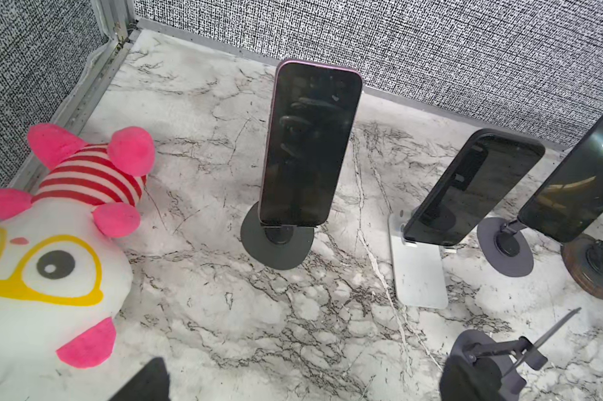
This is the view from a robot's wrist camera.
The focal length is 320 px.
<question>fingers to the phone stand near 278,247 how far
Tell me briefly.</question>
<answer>Estimated at 27.4 cm.</answer>
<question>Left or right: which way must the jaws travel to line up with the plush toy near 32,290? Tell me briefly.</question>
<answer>Confirmed: left.</answer>
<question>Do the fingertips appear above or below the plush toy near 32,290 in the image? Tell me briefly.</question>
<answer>The fingertips appear below the plush toy near 32,290 in the image.</answer>
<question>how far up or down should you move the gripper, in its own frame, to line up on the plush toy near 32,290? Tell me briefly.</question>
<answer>You'd move 6.9 cm down.</answer>
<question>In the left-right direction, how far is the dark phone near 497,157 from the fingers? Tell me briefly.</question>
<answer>It's 17.5 cm to the right.</answer>
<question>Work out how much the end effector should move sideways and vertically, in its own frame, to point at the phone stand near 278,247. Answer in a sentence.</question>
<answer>It's 2.4 cm to the left and 13.0 cm down in the gripper's frame.</answer>
